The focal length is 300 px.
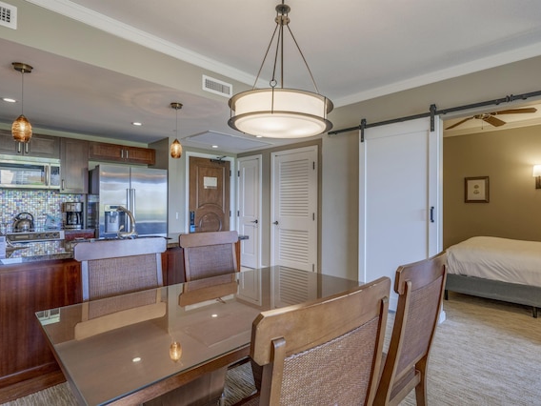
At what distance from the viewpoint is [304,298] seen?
1675 millimetres

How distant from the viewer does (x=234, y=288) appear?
187 cm

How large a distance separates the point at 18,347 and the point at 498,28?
4.17 metres

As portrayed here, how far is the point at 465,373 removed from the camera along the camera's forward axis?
215 centimetres

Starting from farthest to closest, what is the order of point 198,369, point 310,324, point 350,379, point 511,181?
point 511,181, point 198,369, point 350,379, point 310,324

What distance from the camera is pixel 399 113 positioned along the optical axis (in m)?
3.30

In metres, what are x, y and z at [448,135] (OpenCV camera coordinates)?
(3.50, -1.32, 5.70)

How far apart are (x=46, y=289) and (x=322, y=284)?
1905mm

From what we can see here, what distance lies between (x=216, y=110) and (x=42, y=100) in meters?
1.71

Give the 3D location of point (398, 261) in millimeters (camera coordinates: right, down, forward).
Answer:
(1441, 658, 3269)

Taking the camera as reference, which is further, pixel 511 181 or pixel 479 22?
pixel 511 181

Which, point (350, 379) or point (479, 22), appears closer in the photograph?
point (350, 379)

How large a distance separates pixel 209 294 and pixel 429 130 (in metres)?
2.72

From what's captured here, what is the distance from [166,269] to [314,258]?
7.50ft

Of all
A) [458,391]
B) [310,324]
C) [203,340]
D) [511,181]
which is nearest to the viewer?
[310,324]

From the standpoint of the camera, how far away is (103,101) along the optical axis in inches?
121

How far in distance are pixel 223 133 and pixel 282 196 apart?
136cm

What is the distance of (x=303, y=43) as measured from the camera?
253cm

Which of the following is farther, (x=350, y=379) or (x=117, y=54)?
(x=117, y=54)

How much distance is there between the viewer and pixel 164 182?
466 centimetres

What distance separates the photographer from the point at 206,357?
102 cm

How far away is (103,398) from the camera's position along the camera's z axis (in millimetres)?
795

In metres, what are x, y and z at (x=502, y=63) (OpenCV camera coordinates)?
(2.12, -1.28, 2.62)
